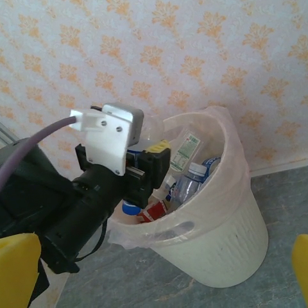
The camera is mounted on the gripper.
I want to know how far the point at (x=48, y=185) is from the camera.
22.7cm
Who's closer to the camera, the point at (x=58, y=162) or the green-and-white label seen at (x=183, y=151)?
the green-and-white label seen at (x=183, y=151)
Who is nearer to the camera, the point at (x=168, y=179) or the point at (x=6, y=143)?
the point at (x=168, y=179)
Can you tell how far the red label seen at (x=154, y=208) is from the camera?
51.0cm
dist the red label seen at (x=154, y=208) to the point at (x=168, y=179)?
6.5cm
From where this photo was taken, how far away is the point at (x=58, y=155)?
87.8cm
what's the real distance the green-and-white label seen at (x=183, y=151) to the point at (x=48, y=185)
30.1cm
So how far away from us is the point at (x=153, y=158) in this picture?
30.7cm
